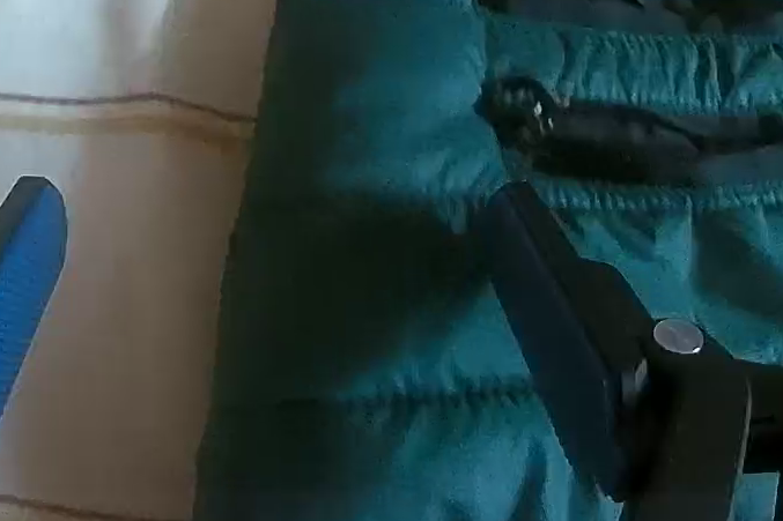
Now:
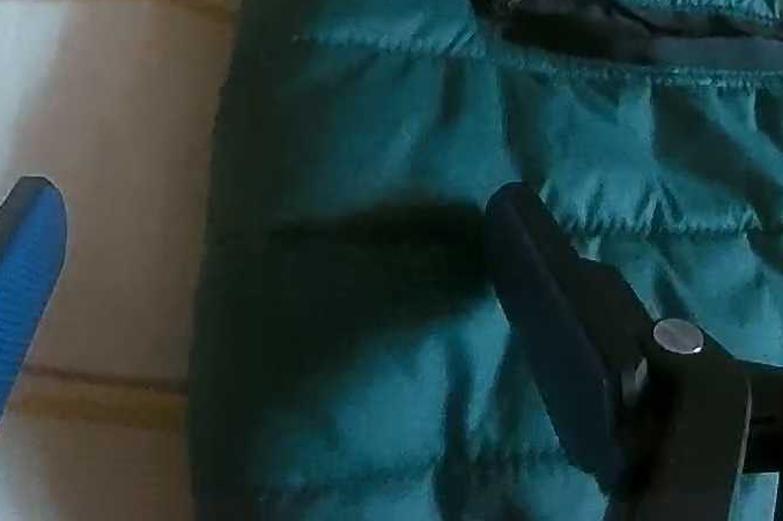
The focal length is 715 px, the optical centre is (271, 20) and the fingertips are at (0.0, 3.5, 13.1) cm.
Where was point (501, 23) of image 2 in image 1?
[531, 153]
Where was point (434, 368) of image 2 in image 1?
out of view
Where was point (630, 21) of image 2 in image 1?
[674, 135]
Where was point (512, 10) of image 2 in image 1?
[544, 138]
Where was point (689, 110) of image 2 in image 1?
[733, 237]
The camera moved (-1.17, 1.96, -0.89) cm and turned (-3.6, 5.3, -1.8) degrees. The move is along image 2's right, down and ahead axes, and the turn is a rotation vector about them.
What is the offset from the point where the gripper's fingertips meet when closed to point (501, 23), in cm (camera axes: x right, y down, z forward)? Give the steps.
In image 1: (531, 153)
Lens distortion: too large to triangulate
Depth ~ 15.1 cm
Right of the camera = (x - centre x) * depth / focal length = (501 - 271) * 15.1 / 715 = 4.9 cm
Down from the camera = (y - centre y) * depth / focal length = (23 - 20) * 15.1 / 715 = 0.1 cm
From the fingertips = (right, down, depth) - fingertips = (4.9, 0.1, 15.1) - (0.0, 3.5, 13.1) = (4.9, -3.4, 2.0) cm
Between the fingers? no
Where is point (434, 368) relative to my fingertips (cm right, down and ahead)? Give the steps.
In image 1: out of view, so can't triangulate
Depth ~ 10.6 cm
Right of the camera ~ 2.7 cm
Down from the camera ~ 5.8 cm
From the fingertips = (right, down, depth) - fingertips = (2.7, 5.8, 10.6) - (0.0, 3.5, 13.1) = (2.7, 2.3, -2.5) cm
Between the fingers? maybe
